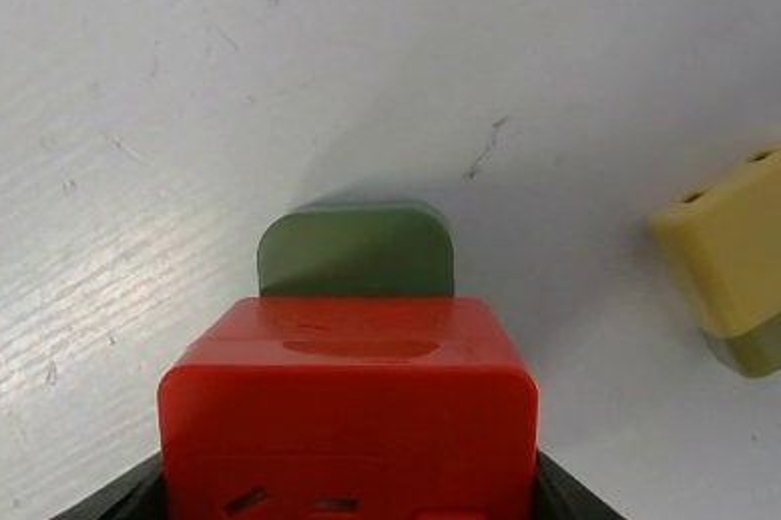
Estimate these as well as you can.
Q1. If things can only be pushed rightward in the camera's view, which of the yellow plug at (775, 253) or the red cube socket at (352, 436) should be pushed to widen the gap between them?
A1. the yellow plug

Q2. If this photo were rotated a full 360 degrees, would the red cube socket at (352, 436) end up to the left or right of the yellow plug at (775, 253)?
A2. left

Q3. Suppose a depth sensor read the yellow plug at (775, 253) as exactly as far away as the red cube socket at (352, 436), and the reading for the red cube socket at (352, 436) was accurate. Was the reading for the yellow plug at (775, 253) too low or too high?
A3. too low

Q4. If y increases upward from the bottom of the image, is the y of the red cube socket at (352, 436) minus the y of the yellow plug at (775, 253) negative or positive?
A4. negative

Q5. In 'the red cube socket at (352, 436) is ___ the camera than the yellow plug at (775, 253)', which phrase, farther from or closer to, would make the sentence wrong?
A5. farther from

